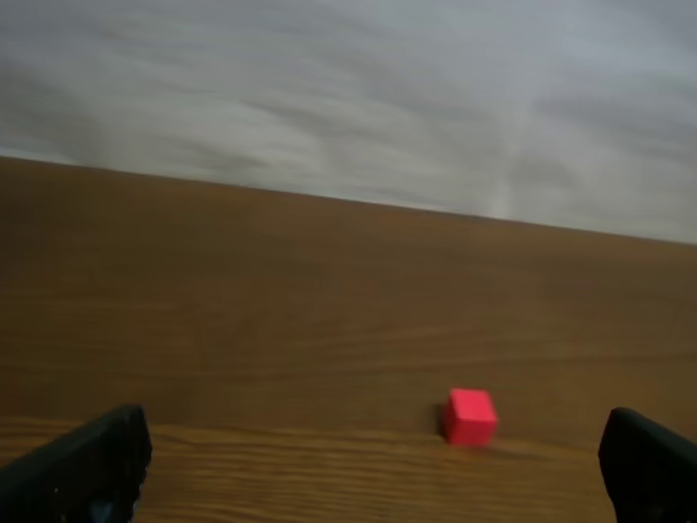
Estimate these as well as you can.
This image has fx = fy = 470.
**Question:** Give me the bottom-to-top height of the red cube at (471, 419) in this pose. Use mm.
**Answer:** Approximately 27 mm

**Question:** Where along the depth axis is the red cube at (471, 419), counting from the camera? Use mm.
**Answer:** Approximately 304 mm

